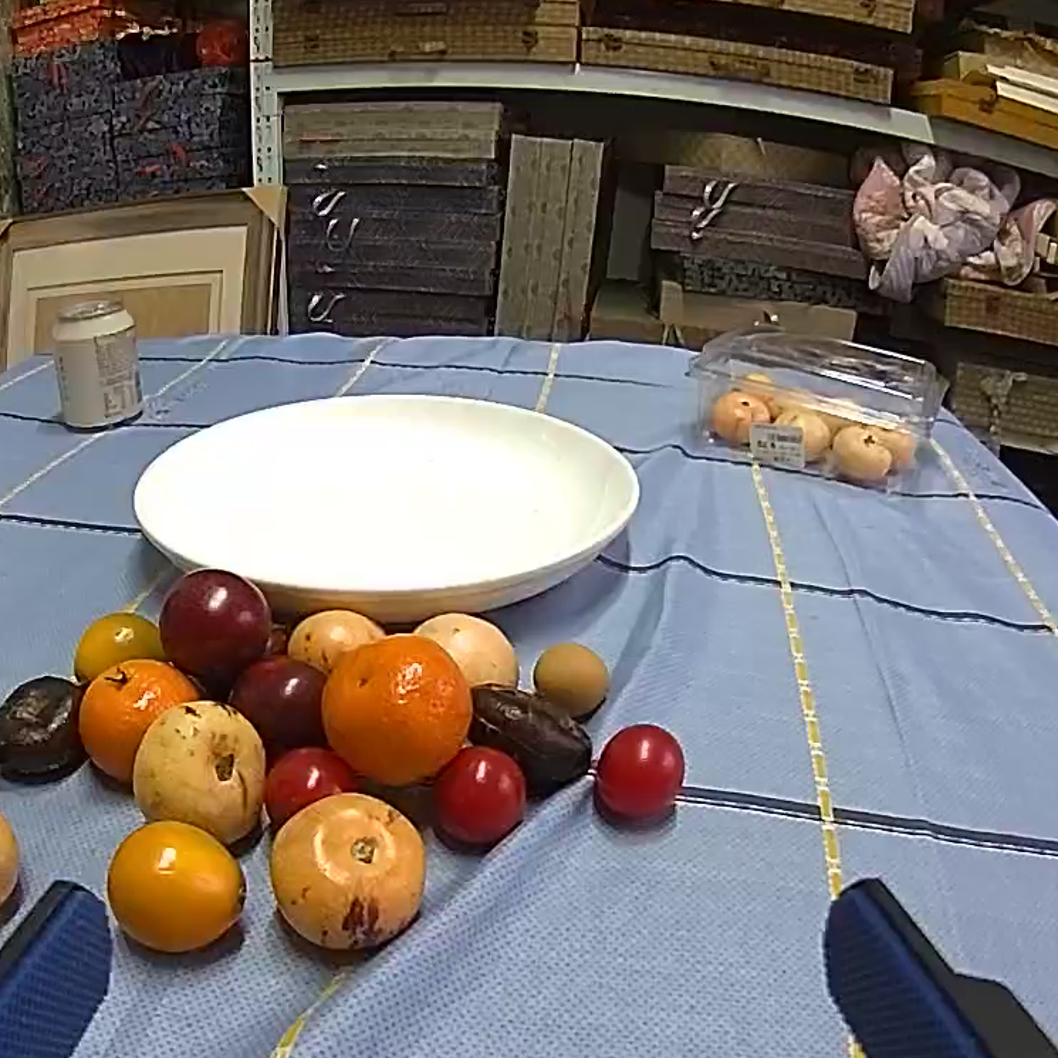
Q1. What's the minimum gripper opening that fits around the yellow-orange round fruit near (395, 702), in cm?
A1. approximately 4.5 cm

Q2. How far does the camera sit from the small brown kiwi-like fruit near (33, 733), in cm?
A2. approximately 29.0 cm

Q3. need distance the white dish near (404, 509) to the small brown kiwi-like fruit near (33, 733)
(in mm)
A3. approximately 247 mm

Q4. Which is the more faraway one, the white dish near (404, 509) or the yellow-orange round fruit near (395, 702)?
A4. the white dish

